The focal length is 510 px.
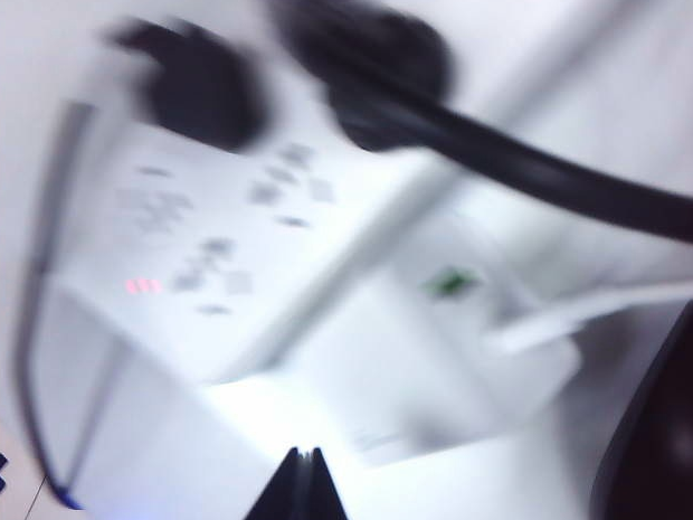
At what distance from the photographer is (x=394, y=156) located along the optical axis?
0.152 meters

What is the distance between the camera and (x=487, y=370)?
0.550 feet

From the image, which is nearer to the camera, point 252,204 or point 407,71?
point 407,71

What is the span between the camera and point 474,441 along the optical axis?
6.63 inches

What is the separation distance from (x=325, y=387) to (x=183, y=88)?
114mm

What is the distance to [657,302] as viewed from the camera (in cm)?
14.9

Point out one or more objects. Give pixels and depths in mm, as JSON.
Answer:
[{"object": "socket", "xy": [201, 228], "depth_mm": 179}, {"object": "white charger", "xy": [435, 351], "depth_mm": 175}]

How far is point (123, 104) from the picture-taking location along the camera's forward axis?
0.237 m

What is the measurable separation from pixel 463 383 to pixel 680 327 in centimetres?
6.9

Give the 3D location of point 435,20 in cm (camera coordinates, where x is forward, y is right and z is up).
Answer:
(14.7, 2.6, 6.9)

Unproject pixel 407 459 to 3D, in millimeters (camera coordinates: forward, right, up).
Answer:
(177, 21, -69)

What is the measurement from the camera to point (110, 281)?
23.7 centimetres

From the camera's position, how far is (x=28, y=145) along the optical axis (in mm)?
263

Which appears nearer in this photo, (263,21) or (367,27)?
(367,27)

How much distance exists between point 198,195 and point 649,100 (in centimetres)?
14.8

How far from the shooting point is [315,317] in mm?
184

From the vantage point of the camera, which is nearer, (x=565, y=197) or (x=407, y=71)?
(x=565, y=197)

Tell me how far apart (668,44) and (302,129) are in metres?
0.113
